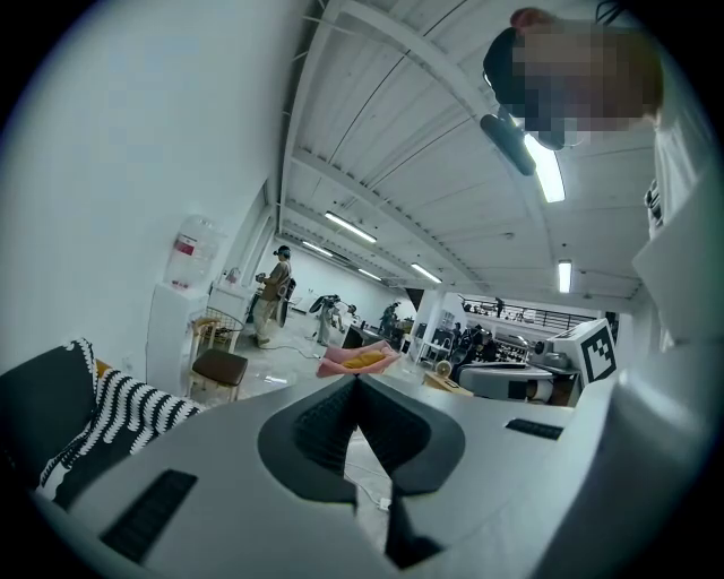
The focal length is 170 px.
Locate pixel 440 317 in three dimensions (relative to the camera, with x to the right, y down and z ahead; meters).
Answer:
(2.402, 0.782, 4.568)

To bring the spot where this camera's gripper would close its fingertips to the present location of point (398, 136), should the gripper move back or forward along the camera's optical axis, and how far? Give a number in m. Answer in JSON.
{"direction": "forward", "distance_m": 1.292}

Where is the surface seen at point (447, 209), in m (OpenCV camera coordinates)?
(1.344, -1.190, 2.223)

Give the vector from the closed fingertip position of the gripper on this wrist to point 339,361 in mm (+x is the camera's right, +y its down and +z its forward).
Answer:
(-175, 667, 1531)

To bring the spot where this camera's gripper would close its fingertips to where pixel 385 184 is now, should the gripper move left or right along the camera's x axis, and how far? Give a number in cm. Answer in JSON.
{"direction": "right", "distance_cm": 40.7}

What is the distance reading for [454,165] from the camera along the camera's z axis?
4.882 feet

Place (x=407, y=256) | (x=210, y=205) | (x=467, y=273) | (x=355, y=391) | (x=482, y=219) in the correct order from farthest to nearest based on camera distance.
(x=407, y=256) → (x=467, y=273) → (x=482, y=219) → (x=210, y=205) → (x=355, y=391)

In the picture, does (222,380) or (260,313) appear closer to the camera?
(222,380)

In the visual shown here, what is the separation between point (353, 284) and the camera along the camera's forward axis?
4.76 m

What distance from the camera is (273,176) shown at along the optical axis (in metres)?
2.28

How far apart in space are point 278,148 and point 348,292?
11.932 ft

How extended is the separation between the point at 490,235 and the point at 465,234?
1.381 ft

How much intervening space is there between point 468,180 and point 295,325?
15.122ft

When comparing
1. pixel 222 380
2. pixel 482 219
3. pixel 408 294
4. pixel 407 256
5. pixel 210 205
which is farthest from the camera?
pixel 408 294

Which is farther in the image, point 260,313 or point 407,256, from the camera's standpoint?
point 407,256

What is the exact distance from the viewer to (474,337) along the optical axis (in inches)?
130.44

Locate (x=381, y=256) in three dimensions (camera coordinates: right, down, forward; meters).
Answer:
(0.662, -0.891, 4.414)

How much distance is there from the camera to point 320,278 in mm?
4624

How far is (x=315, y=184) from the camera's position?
9.066 ft

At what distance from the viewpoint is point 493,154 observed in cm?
111.9

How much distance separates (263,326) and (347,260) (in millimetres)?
2869

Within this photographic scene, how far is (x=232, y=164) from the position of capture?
1011 mm

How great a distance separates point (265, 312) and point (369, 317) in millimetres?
2921

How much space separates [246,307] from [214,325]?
944 mm

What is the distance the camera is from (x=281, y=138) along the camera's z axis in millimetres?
1654

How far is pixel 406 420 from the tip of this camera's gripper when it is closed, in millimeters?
48

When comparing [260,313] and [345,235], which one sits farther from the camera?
[345,235]
